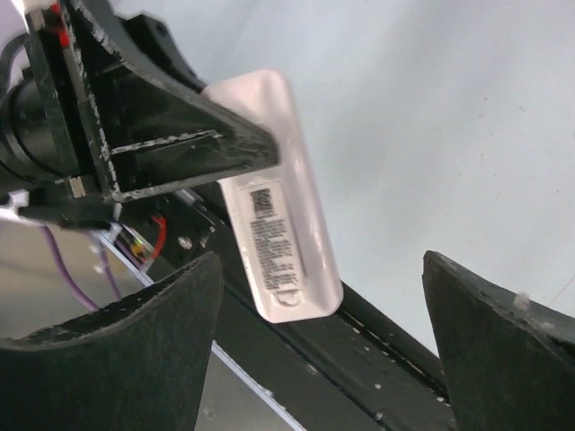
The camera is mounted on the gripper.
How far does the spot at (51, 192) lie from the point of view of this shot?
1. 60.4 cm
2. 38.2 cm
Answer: 2
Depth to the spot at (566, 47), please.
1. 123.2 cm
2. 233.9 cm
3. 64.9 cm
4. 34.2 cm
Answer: 4
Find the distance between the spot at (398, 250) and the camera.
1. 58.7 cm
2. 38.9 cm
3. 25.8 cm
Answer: 2
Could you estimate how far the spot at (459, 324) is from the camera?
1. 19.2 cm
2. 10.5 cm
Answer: 2
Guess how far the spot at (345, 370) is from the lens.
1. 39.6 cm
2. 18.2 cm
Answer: 1
